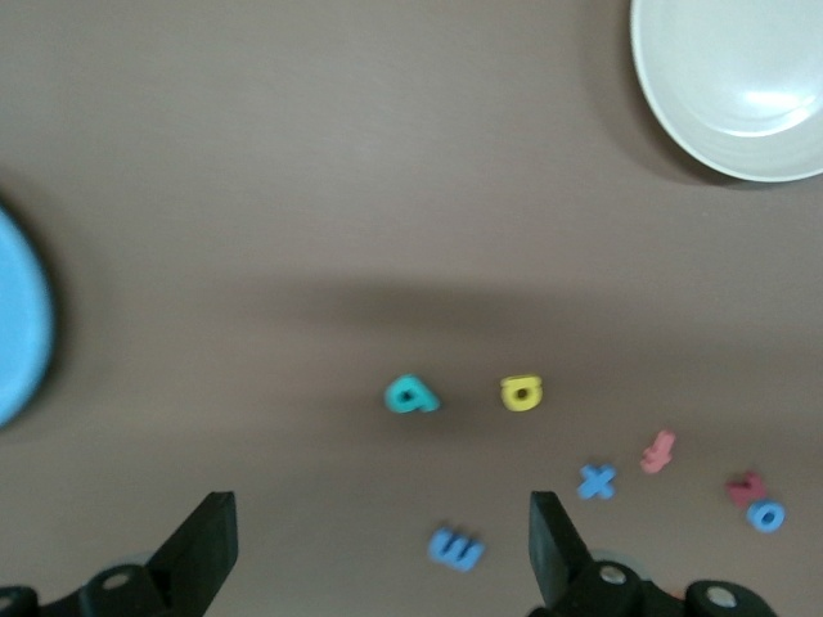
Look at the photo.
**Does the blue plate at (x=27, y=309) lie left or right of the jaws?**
left

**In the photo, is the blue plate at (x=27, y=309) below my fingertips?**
no

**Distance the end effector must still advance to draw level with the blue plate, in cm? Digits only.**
16.0

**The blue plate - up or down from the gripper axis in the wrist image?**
up

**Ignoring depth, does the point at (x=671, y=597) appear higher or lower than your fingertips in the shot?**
lower

